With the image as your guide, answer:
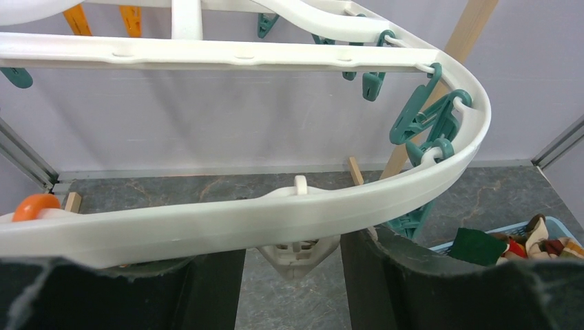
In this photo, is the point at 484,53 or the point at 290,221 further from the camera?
the point at 484,53

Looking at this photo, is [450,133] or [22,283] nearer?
[22,283]

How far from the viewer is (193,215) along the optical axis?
7.8 cm

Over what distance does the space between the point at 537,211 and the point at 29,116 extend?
1.053 metres

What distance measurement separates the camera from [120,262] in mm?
77

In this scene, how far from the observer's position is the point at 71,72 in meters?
0.476

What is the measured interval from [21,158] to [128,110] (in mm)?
258

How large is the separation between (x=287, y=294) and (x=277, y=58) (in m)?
0.460

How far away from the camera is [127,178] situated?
0.649 meters

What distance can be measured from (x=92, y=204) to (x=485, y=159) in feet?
2.994

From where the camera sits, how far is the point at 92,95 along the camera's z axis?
0.512 meters

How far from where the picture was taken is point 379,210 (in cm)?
9.6

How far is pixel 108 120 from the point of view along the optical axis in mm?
560

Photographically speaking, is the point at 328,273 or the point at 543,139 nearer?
the point at 328,273

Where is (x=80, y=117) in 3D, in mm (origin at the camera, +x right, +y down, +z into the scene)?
(-402, -90, 549)

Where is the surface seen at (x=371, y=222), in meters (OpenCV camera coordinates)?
(0.024, 0.018, 0.097)

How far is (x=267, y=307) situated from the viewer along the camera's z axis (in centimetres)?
51.0
